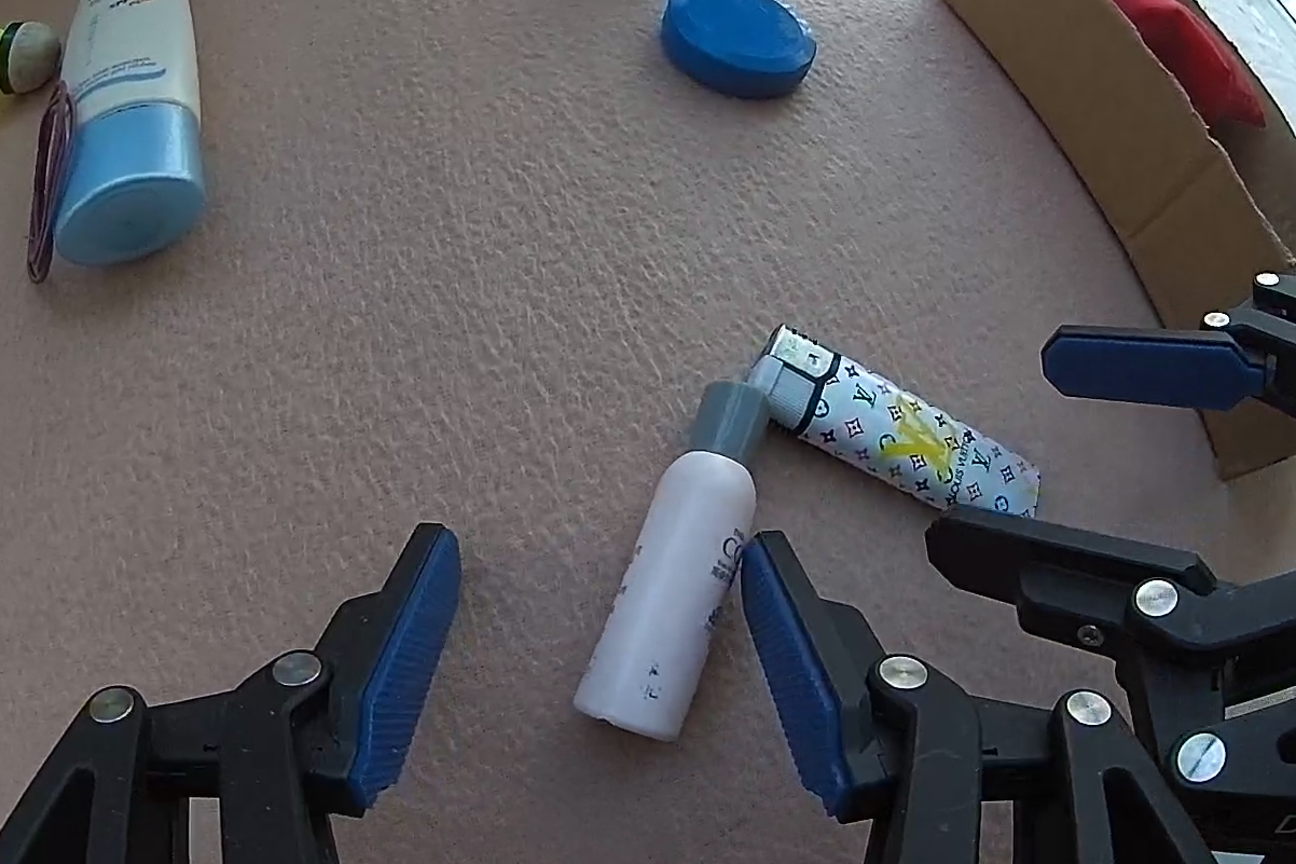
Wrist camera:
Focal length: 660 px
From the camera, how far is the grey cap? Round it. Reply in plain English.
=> About 13 cm.
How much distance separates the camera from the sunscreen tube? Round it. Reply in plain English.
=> Looks like 13 cm.
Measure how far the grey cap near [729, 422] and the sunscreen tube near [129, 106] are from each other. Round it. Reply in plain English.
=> Around 16 cm.
